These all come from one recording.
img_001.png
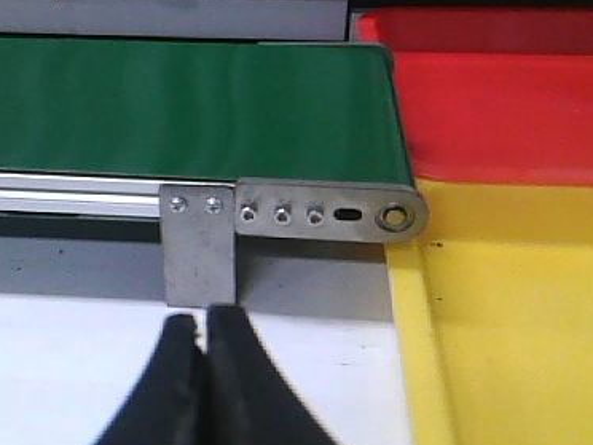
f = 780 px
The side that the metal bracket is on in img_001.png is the left.
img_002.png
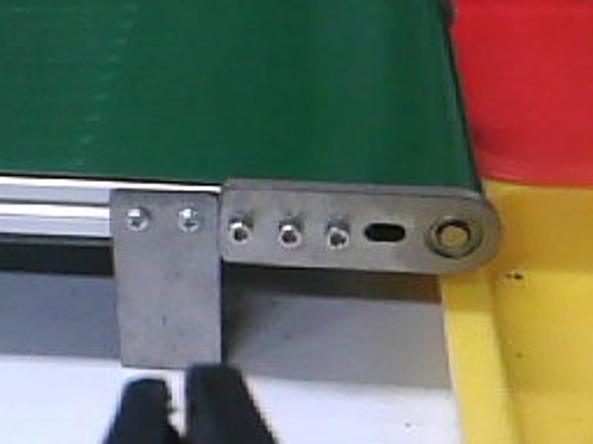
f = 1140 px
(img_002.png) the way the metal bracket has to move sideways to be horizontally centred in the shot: right.
